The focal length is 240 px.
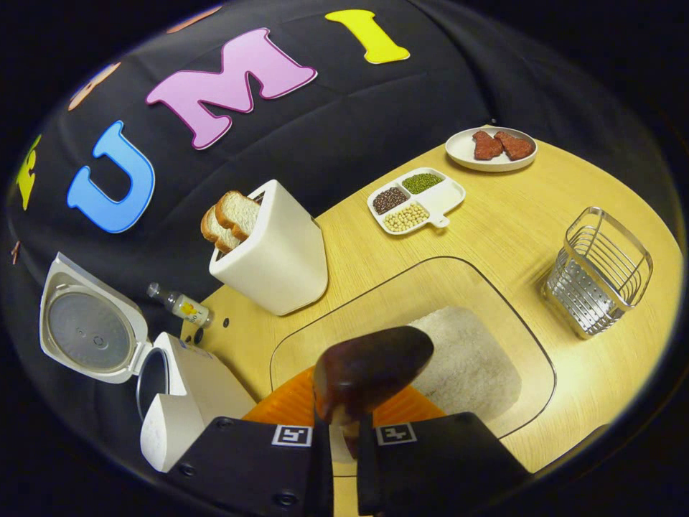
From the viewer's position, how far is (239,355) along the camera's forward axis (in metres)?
0.374

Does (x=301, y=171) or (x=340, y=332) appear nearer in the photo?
(x=340, y=332)

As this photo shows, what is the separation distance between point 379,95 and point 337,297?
0.581m

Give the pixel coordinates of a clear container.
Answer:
(526, 338)

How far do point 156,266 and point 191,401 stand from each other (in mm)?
572

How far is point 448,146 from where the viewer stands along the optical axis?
0.415m

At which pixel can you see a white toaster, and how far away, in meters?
[271, 251], 0.280 meters

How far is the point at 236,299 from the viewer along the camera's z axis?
50.9 centimetres

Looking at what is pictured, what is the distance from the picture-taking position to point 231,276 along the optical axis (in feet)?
0.942

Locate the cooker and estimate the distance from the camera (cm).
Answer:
(167, 388), 16.8 cm

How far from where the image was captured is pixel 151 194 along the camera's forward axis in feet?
1.338

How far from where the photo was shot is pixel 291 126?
0.454m

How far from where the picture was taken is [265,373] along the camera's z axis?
1.032ft

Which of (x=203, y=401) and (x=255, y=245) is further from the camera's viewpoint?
(x=255, y=245)

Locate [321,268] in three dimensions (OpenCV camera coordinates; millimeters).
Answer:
(-36, 19, 363)

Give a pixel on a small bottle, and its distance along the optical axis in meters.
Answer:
[181, 305], 0.429 meters

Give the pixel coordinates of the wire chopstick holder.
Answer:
(598, 269)

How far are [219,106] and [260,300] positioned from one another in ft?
1.653

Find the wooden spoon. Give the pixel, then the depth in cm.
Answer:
[372, 370], 6.8 cm

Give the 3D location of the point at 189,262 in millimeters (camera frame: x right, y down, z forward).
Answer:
(-453, 10, 561)

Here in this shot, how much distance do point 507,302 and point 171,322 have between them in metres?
0.927

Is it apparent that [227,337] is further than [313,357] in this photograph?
Yes

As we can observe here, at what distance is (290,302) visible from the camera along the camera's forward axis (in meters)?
0.345
